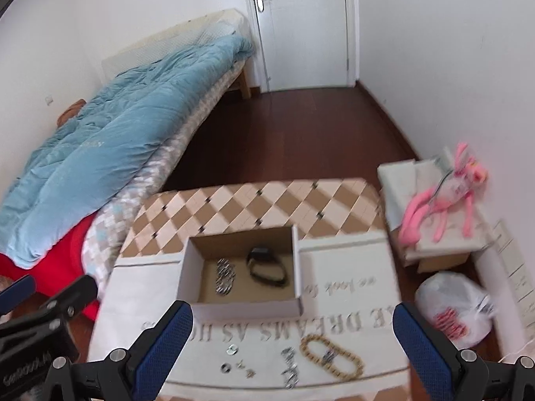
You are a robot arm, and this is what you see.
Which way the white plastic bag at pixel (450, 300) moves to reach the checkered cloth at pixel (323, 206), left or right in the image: left.
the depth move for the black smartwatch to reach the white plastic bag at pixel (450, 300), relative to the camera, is farther
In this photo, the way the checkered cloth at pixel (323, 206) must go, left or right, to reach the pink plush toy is right.
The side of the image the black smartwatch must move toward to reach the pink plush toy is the right.
